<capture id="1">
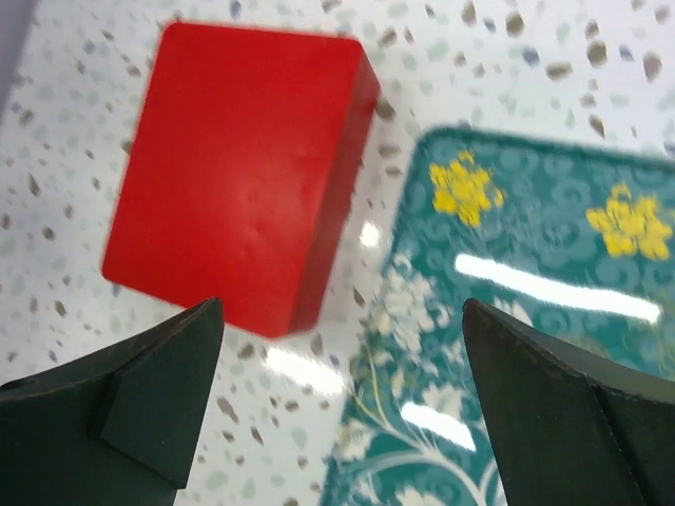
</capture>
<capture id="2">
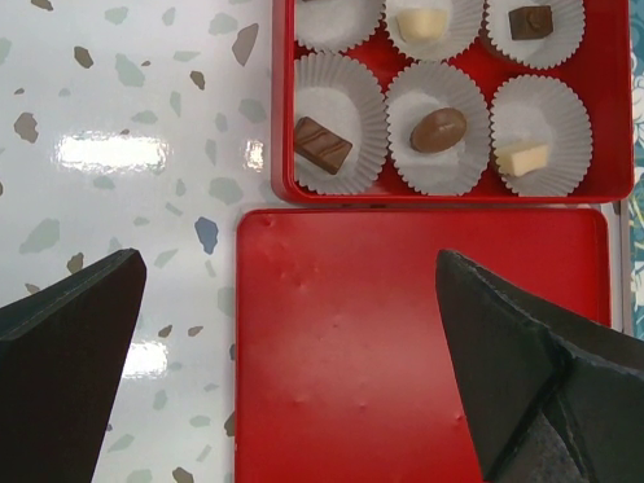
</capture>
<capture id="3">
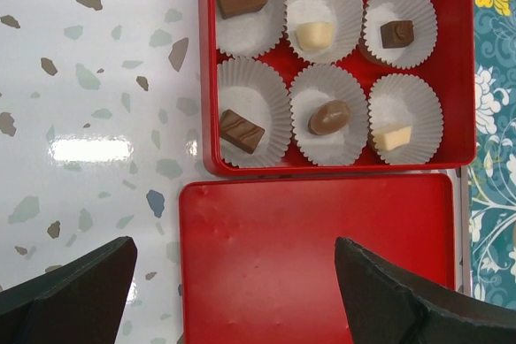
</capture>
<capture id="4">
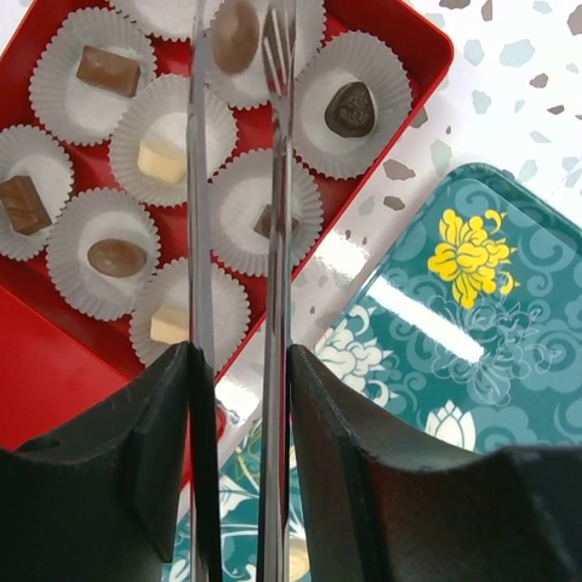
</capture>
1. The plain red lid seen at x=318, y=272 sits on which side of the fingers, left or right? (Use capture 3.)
Right
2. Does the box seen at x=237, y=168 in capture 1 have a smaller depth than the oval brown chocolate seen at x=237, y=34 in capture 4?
No
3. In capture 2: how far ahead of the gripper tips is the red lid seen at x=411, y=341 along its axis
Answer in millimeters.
About 53 millimeters
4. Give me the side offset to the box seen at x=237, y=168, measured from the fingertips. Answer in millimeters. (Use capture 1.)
Left: 88 millimeters
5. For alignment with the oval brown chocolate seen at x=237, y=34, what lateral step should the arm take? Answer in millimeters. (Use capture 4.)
Left: 3 millimeters
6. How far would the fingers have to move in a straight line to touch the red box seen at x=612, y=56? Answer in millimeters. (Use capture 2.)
About 257 millimeters
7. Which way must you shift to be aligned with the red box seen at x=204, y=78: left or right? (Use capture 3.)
Left
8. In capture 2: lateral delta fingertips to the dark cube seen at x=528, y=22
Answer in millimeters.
Right: 147 millimeters
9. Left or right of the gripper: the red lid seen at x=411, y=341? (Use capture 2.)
Right
